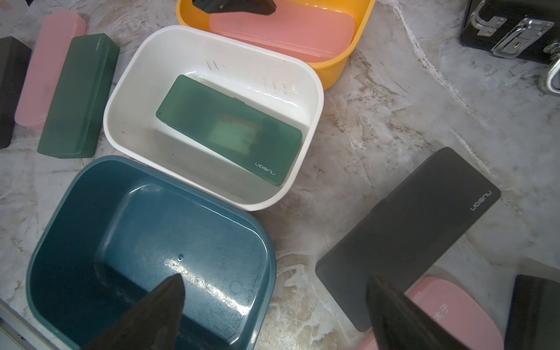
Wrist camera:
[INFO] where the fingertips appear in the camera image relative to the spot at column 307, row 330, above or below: above
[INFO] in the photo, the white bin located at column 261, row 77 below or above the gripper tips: above
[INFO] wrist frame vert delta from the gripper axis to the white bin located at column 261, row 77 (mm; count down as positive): -79
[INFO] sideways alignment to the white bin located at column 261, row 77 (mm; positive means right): -21
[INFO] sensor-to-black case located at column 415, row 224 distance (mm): 204
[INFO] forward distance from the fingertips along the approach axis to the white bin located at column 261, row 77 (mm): 222
